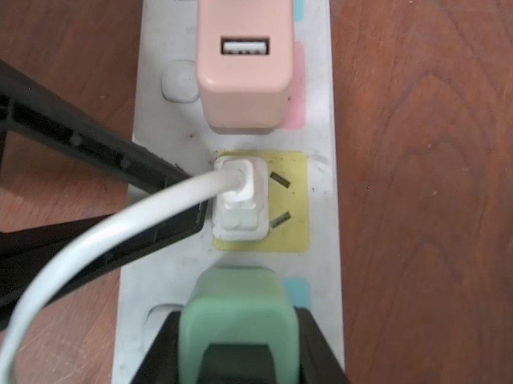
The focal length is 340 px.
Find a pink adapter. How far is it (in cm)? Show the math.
Location: (245, 16)
Edges: (196, 39), (294, 40)
Span in the image = sqrt((294 - 196)**2 + (40 - 39)**2) = 98 px
Real span ~ 2.7 cm
Depth = focal length * real span / span in the image = 340 * 2.7 / 98 = 9.4 cm
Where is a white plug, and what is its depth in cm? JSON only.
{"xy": [242, 222], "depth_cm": 11.2}
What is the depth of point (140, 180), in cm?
10.7
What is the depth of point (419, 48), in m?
0.168
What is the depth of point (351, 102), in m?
0.162
